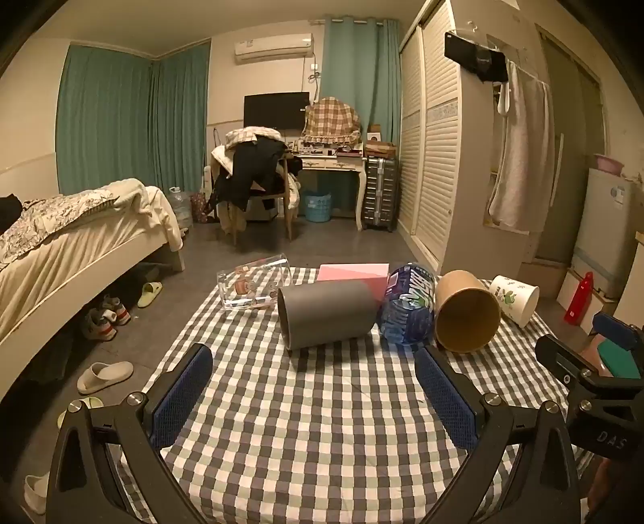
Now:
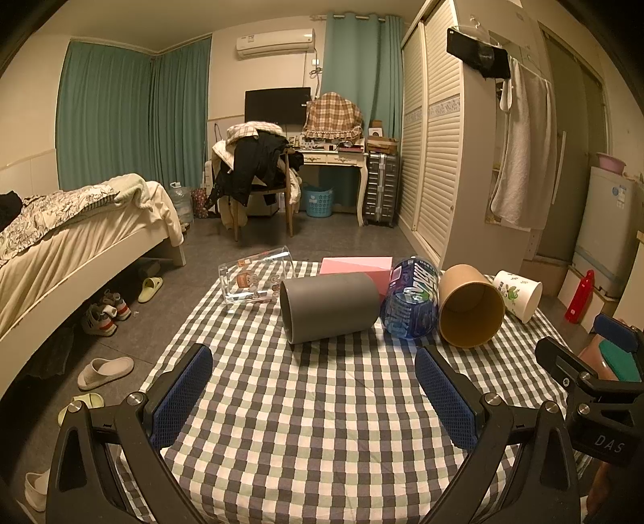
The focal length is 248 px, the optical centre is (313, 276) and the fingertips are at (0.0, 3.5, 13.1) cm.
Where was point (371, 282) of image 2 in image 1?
[367, 289]
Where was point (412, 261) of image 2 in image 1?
[409, 268]
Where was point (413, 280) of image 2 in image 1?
[409, 286]
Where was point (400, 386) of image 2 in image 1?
[396, 392]
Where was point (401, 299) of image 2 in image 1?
[398, 305]
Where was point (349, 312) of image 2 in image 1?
[346, 318]
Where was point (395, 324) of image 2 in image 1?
[392, 330]
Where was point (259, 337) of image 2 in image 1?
[257, 343]
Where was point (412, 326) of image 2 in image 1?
[408, 332]
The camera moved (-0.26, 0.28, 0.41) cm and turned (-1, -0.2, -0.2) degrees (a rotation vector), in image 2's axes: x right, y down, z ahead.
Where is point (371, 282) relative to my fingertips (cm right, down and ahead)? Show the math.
Match in image 1: (367, 289)
Lens distortion: small
With the camera's turn undone = (367, 289) rotated by (1, 0.2, 0.2) degrees = (368, 285)
Parallax in x = 368 - 371 = -3 px, too small to triangulate
Depth by eye ≈ 26.9 cm
Right of the camera = (x - centre x) * depth / focal length = (371 - 313) * 26.9 / 248 = 6.3 cm
Down from the camera = (y - centre y) * depth / focal length = (282 - 276) * 26.9 / 248 = 0.7 cm
From the fingertips = (right, down, depth) - fingertips = (6.3, 0.7, 26.9) - (0.0, 3.5, 13.1) = (6.3, -2.8, 13.8) cm
Between the fingers? no
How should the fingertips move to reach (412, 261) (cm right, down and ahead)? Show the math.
Match in image 1: (409, 268)
Lens distortion: small
With the camera's turn undone = (409, 268) rotated by (1, 0.2, 0.2) degrees = (410, 264)
Parallax in y = 264 - 261 = 3 px, too small to triangulate
Depth by eye ≈ 30.8 cm
Right of the camera ≈ 13.1 cm
Down from the camera ≈ -1.9 cm
From the fingertips = (right, down, depth) - fingertips = (13.1, -1.9, 30.8) - (0.0, 3.5, 13.1) = (13.1, -5.4, 17.7) cm
Between the fingers? no
